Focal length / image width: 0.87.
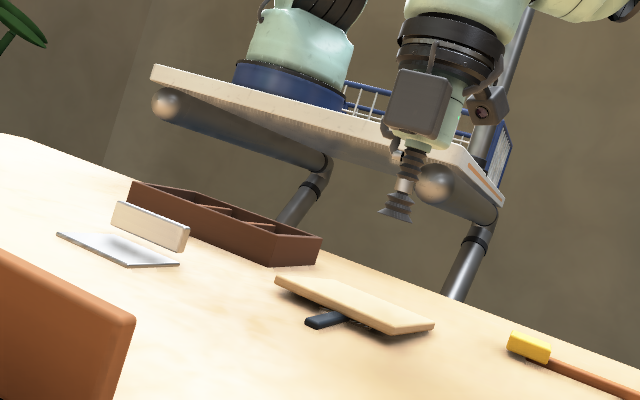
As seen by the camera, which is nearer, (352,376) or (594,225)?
(352,376)

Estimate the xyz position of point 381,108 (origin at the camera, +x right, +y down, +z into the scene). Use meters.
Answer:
(0.409, -0.608, 3.717)

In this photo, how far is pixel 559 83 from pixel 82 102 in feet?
9.937

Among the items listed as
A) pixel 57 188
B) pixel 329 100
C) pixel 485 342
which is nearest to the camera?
pixel 485 342

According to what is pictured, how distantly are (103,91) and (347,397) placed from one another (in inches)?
157.71

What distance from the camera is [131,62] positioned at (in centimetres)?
399.6

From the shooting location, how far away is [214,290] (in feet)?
1.094

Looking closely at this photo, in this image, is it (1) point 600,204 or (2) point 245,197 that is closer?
(1) point 600,204

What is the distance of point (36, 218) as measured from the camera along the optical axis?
0.371 metres

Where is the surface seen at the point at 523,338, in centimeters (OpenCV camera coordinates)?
(15.1, 10.3, 41.5)

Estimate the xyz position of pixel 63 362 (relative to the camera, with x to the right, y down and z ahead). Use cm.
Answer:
(-6.5, 4.1, 14.2)

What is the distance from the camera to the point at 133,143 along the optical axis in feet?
14.699

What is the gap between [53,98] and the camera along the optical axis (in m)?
3.515

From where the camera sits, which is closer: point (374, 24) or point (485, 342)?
point (485, 342)

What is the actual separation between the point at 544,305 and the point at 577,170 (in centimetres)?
80.5

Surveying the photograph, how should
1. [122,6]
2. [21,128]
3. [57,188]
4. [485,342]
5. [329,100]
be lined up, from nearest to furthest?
[485,342], [57,188], [329,100], [21,128], [122,6]

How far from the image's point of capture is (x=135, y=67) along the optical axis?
14.894 feet

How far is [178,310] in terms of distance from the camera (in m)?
0.274

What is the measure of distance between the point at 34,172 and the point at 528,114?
3231 mm

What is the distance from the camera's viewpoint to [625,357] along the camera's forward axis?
3.063 m

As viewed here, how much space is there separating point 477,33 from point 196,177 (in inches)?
158.30

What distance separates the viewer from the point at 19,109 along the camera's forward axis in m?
3.331

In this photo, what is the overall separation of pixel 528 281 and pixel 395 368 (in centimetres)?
323.9
